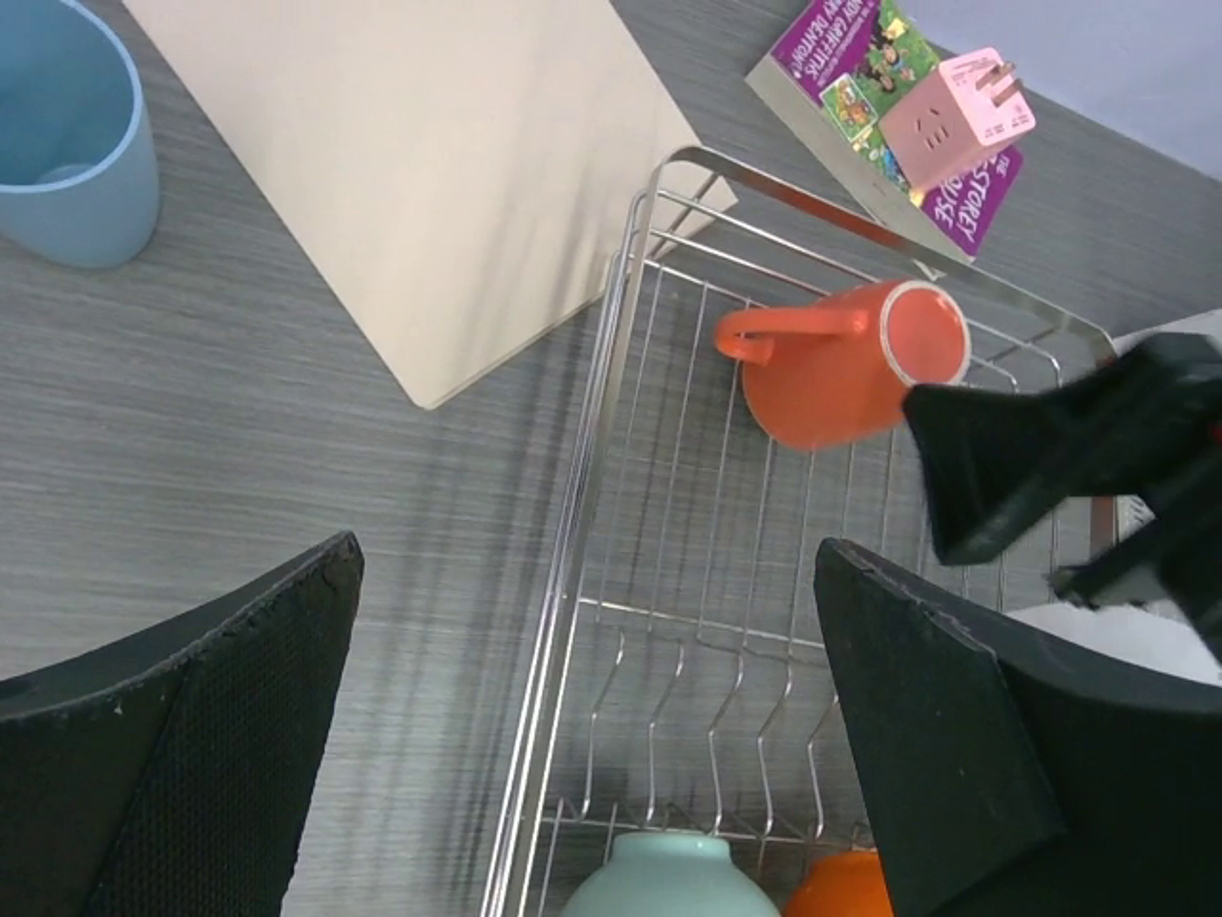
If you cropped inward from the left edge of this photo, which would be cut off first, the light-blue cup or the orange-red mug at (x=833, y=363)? the light-blue cup
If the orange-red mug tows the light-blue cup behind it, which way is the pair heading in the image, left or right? right
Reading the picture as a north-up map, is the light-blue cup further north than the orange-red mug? yes
